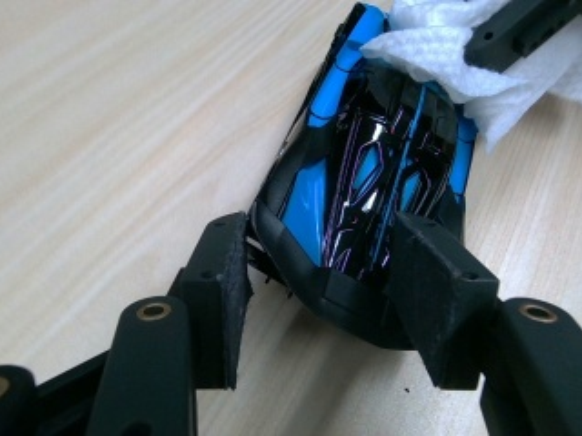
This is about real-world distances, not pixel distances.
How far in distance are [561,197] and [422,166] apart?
0.294 feet

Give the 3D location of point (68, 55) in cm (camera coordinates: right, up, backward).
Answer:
(-11.7, 8.6, -20.5)

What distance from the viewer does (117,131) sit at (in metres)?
0.177

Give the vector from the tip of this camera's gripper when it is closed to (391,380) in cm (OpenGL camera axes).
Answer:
(2.4, -4.4, -1.1)

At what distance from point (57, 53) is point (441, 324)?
0.228 meters

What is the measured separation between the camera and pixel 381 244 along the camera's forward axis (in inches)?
3.86

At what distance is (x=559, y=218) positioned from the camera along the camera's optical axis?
157mm

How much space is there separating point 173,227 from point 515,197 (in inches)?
5.44

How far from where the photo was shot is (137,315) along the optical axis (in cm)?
6.4

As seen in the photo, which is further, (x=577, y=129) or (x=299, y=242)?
(x=577, y=129)

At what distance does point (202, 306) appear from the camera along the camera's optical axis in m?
0.070

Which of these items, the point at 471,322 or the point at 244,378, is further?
the point at 244,378

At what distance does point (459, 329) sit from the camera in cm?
7.0

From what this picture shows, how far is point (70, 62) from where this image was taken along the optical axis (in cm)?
20.2

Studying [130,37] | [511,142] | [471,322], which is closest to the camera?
[471,322]

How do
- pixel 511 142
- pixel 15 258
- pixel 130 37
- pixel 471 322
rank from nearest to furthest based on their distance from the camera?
pixel 471 322
pixel 15 258
pixel 511 142
pixel 130 37

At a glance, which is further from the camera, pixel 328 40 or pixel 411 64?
pixel 328 40

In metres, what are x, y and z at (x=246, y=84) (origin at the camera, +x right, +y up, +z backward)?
(-0.022, 0.066, -0.195)

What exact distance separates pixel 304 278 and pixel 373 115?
0.173ft

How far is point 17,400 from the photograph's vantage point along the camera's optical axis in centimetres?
5.0

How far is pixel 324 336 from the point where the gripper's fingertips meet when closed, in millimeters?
37

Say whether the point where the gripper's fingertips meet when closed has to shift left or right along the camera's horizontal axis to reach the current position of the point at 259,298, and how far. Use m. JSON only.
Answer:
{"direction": "left", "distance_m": 0.019}

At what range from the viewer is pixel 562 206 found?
0.525 feet

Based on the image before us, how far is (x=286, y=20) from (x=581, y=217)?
0.175 meters

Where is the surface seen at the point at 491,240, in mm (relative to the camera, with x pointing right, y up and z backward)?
(77, -9, -151)

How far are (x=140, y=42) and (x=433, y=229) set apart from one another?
7.64 inches

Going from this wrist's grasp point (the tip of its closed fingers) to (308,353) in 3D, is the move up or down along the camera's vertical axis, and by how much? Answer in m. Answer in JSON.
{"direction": "down", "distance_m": 0.037}
